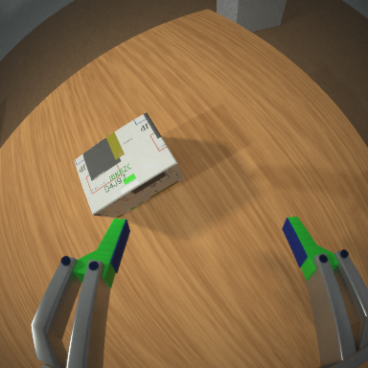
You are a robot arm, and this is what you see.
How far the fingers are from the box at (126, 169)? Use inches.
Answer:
Approximately 2.6 inches.
